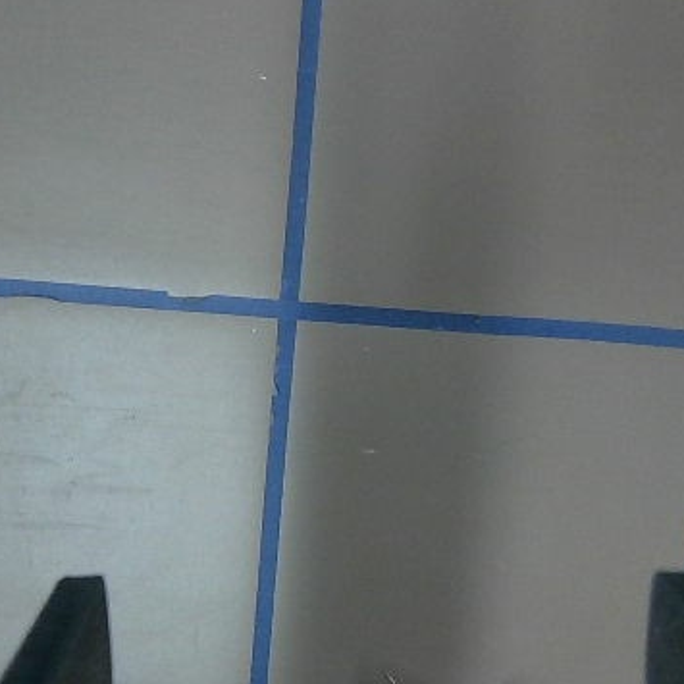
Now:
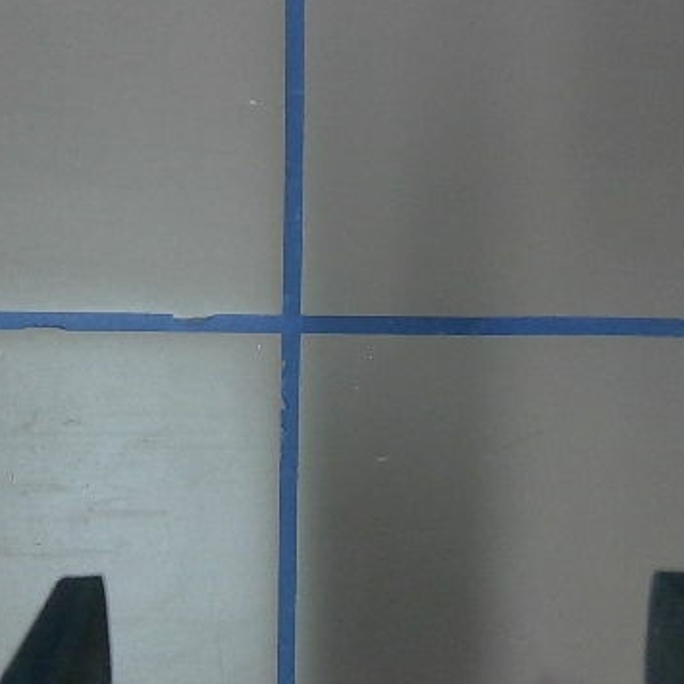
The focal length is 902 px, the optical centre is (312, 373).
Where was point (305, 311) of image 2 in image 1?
[303, 297]
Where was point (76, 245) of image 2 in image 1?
[72, 215]
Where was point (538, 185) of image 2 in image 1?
[551, 184]
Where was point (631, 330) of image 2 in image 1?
[632, 338]
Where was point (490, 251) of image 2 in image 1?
[496, 248]
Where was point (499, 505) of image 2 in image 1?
[486, 505]
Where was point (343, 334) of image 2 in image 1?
[341, 323]
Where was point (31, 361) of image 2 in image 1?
[21, 330]
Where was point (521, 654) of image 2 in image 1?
[495, 651]
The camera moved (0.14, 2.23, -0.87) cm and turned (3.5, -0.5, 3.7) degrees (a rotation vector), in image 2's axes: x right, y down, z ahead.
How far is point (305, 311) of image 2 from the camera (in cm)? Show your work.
In image 1: (303, 297)
Lens distortion: small
Corrected for the turn = (303, 297) rotated by (-3.5, 0.5, -3.7) degrees = (308, 353)
Disparity in y = 353 - 311 = 42 px
Pixels from centre = 353 - 373 = -20 px
Depth = (focal length * move down - pixels from centre * move ahead) / disparity = (902 * 2.23 - (-20) * (-0.87)) / 42 = (2011.46 - 17.4) / 42 = 1994.06 / 42 = 47.5 cm
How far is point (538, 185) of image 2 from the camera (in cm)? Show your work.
In image 1: (551, 184)
Lens distortion: small
Corrected for the turn = (551, 184) rotated by (-3.5, 0.5, -3.7) degrees = (546, 225)
Disparity in y = 225 - 185 = 40 px
Pixels from centre = 225 - 373 = -148 px
Depth = (focal length * move down - pixels from centre * move ahead) / disparity = (902 * 2.23 - (-148) * (-0.87)) / 40 = (2011.46 - 128.76) / 40 = 1882.7 / 40 = 47.1 cm
